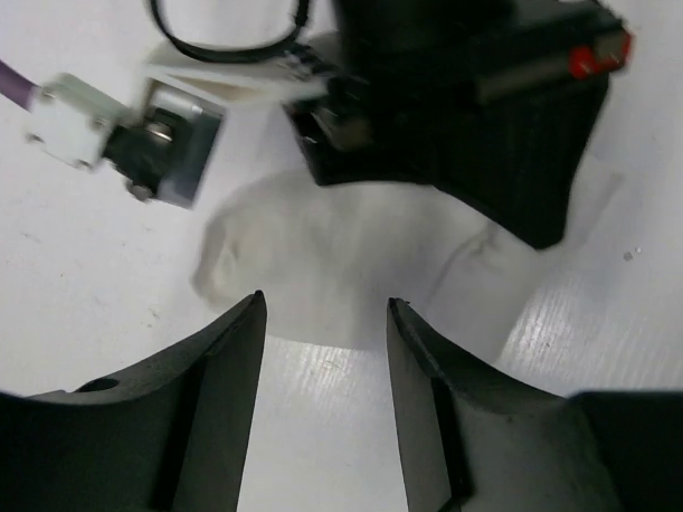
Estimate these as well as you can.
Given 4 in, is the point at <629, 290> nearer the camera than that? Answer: no
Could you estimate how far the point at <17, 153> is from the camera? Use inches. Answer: ~11.0 in
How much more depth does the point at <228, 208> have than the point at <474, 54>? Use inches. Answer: ~5.2 in
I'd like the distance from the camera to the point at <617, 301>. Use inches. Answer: ~8.0 in
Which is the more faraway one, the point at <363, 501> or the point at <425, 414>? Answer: the point at <363, 501>
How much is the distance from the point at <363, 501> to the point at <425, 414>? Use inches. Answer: ~7.2 in
